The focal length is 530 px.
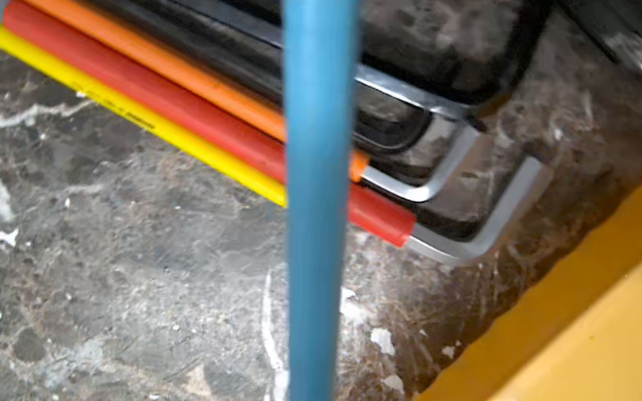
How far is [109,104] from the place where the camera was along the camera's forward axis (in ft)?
0.69

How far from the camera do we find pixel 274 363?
0.23 meters

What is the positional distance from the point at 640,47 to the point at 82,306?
0.762 ft

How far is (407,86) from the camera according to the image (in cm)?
18.9

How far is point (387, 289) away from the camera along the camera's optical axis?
0.728ft

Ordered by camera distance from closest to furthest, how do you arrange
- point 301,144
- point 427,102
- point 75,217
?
1. point 301,144
2. point 427,102
3. point 75,217

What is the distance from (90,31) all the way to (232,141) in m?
0.07

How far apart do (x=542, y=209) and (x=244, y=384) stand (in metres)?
0.14

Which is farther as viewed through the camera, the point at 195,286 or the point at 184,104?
the point at 195,286

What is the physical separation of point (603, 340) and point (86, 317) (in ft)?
0.72

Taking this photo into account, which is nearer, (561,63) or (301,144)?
(301,144)

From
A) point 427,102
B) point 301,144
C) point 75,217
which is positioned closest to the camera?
point 301,144

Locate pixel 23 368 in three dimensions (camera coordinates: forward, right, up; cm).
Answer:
(25.0, -14.4, -7.6)

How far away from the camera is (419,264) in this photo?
218mm

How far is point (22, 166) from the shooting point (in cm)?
22.7

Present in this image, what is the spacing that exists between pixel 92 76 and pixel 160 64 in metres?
0.03

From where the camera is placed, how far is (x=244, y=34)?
205 millimetres

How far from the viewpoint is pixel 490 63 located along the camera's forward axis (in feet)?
0.65

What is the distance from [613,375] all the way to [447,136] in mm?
110

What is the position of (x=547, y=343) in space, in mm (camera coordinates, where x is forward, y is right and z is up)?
(154, 64, -38)

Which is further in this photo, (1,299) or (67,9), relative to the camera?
(1,299)

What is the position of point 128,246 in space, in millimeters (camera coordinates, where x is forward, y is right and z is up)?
(230, -85, -19)

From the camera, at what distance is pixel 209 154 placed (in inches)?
8.29
